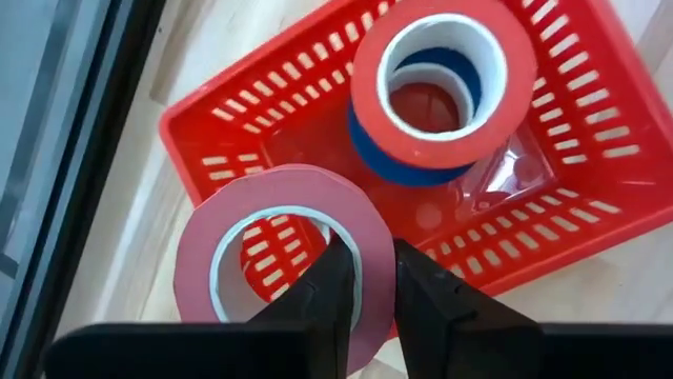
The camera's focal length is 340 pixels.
Q1. After a quarter turn clockwise of the image, which of the red-orange tape roll located at column 473, row 26 or the pink tape roll located at column 302, row 190 lies closer to the left edge?
A. the pink tape roll B. the red-orange tape roll
A1. A.

Q2. For the pink tape roll located at column 302, row 190 to have a larger x coordinate than the red-orange tape roll located at column 473, row 26, which way must the x-axis increase across the image: right or left?
A. right B. left
A2. B.

Q3. If the red-orange tape roll located at column 473, row 26 should be pushed away from the pink tape roll located at column 302, row 190, do the fingers go on its right or left side in the camera image?
A. right B. left
A3. B.

